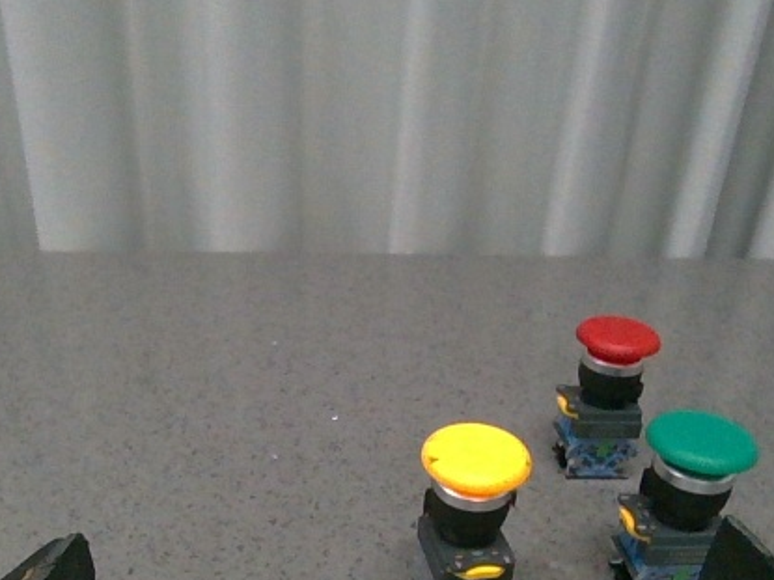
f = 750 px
remaining end effector advance to the green button @ x=702, y=444 (centimetres)	14.8
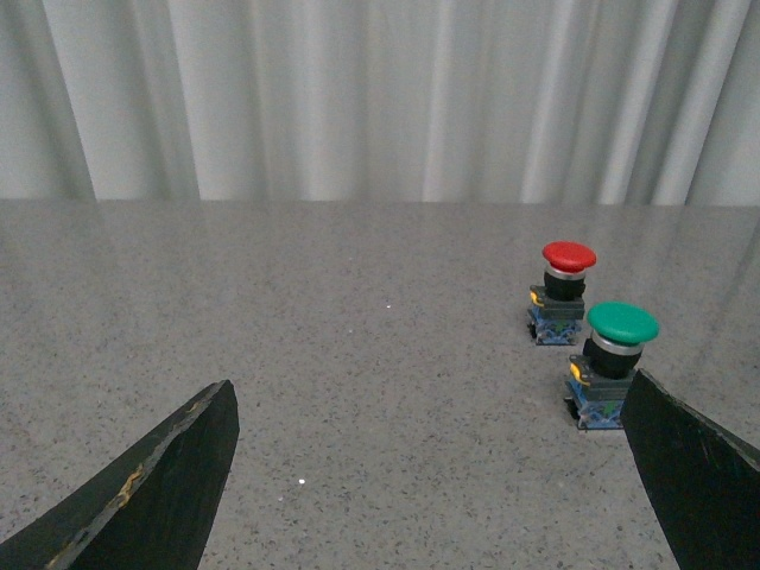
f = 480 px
remaining end effector advance to the green button @ x=624, y=323 (centimetres)	14.6
